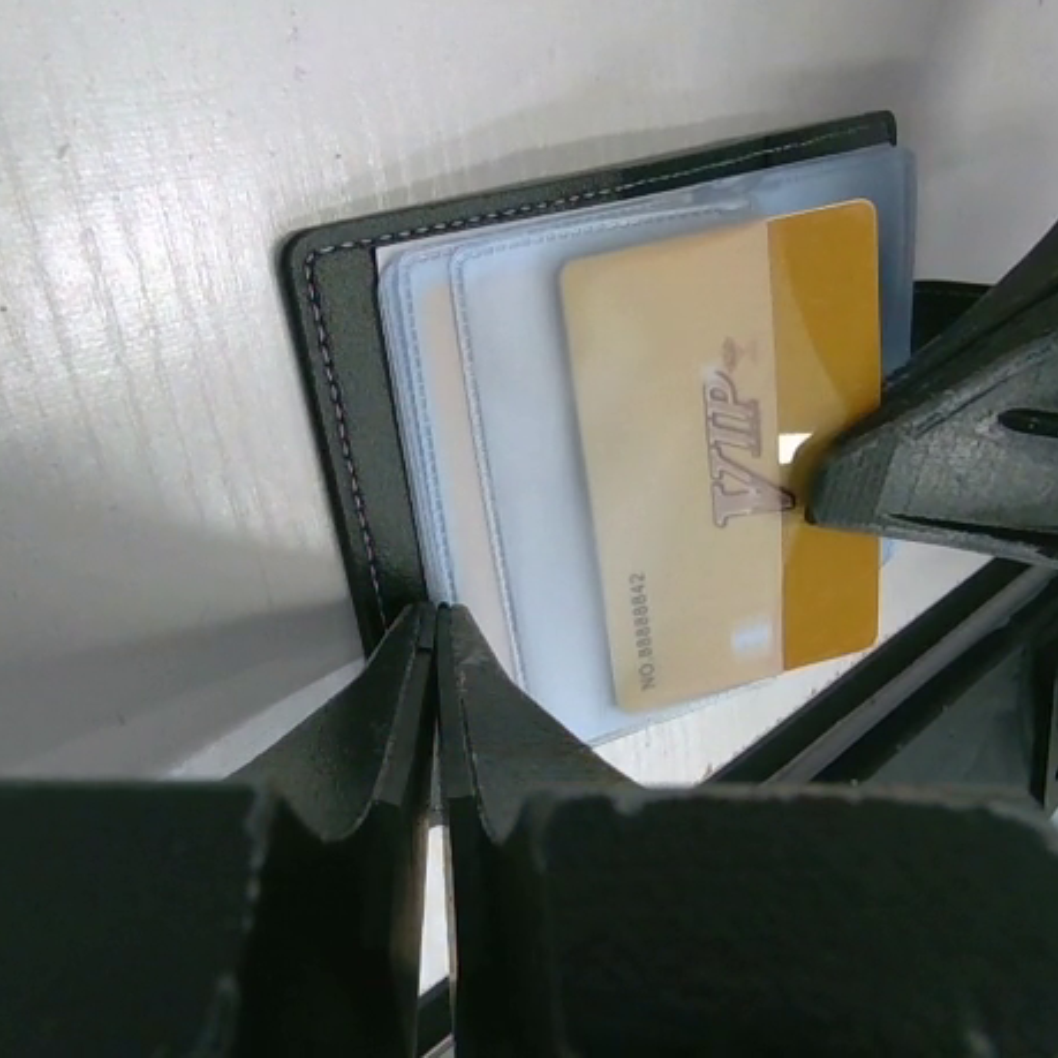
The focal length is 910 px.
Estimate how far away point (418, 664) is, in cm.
11.4
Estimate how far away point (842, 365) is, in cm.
15.9
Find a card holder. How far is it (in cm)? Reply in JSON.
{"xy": [326, 263], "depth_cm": 12.7}
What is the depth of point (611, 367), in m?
0.147
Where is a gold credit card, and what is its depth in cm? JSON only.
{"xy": [724, 349], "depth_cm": 15.3}
